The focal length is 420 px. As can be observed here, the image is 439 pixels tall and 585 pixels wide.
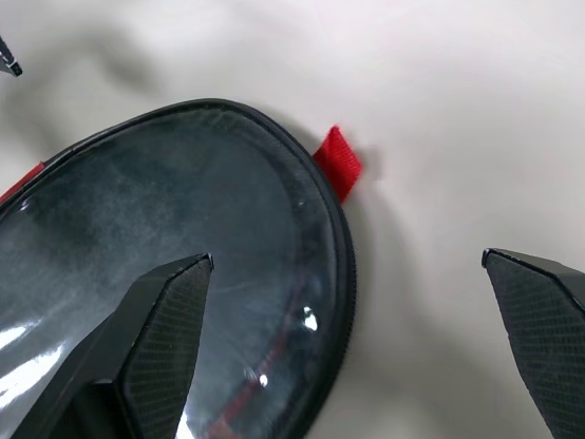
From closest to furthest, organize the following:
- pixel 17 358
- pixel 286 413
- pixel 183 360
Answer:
pixel 183 360, pixel 286 413, pixel 17 358

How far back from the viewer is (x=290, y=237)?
6.13 inches

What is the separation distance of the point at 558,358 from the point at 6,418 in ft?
0.623

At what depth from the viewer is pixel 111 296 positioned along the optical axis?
0.163m

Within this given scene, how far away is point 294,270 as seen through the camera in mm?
149

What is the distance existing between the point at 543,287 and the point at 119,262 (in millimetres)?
157

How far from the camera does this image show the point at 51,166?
22.7 centimetres

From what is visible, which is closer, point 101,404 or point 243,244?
point 101,404

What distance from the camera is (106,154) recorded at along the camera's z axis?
21.8 centimetres

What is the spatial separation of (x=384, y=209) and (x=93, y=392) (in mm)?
127

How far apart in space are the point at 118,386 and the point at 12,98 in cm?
30.2

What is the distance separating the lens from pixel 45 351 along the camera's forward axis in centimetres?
16.7

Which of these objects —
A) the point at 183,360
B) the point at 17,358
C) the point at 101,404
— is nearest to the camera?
the point at 101,404

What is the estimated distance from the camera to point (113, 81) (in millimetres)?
267

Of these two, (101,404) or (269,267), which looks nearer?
(101,404)

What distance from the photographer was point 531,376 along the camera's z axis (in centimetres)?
8.0

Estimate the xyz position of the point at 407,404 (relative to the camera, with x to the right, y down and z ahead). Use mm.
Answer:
(34, 55, 121)

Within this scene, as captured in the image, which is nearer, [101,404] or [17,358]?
[101,404]

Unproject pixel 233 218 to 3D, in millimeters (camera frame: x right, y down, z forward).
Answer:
(-24, 0, 171)

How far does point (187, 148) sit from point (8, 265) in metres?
0.105

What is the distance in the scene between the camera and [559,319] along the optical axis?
71mm

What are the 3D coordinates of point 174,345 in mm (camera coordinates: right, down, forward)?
(-22, 23, 77)
